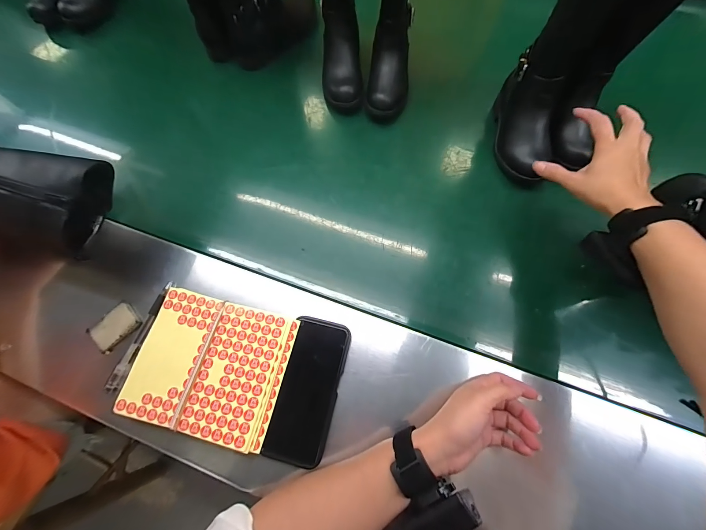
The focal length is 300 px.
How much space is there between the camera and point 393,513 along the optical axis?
303 mm

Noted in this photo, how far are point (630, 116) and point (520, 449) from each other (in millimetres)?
425

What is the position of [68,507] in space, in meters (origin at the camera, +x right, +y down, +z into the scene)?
(-0.653, 0.556, 0.698)

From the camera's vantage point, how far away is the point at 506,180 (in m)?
0.52

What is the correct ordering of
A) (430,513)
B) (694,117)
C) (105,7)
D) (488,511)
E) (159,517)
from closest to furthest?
(430,513) → (488,511) → (694,117) → (105,7) → (159,517)

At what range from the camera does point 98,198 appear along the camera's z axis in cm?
39.8

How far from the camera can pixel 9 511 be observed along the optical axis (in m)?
0.48

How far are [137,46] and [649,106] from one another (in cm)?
115.1

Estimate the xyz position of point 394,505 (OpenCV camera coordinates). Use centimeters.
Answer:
(4.2, 24.1, 30.4)

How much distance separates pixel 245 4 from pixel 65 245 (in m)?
0.48

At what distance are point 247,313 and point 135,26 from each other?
853 mm

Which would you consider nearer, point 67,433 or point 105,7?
point 67,433

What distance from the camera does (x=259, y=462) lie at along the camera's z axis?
0.36 m

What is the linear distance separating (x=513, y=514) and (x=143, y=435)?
51.3cm

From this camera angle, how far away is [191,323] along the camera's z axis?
397 mm

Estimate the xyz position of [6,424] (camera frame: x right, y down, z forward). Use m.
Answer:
(-0.509, 0.234, 0.446)

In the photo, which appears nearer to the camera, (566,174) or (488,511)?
(566,174)

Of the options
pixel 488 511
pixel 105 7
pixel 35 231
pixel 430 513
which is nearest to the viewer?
pixel 430 513

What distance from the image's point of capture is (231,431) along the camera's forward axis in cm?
35.3

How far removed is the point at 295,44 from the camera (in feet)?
2.08

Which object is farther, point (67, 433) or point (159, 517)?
point (159, 517)

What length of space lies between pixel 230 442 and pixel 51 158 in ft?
1.36

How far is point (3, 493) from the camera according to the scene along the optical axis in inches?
18.12
